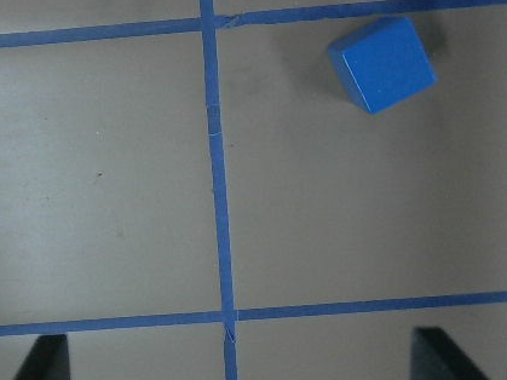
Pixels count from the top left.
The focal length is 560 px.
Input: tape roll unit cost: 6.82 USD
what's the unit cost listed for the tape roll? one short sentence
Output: The tape roll costs 6.82 USD per unit.
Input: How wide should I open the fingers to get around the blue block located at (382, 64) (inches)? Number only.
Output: 2.3
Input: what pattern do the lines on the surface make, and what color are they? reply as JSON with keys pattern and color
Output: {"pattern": "grid", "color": "blue"}
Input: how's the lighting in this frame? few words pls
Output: dim but even
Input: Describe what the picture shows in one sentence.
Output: A blue block sits on a grey-brown surface marked with a grid of blue tape lines, with blurry dark shapes at the two bottom corners.
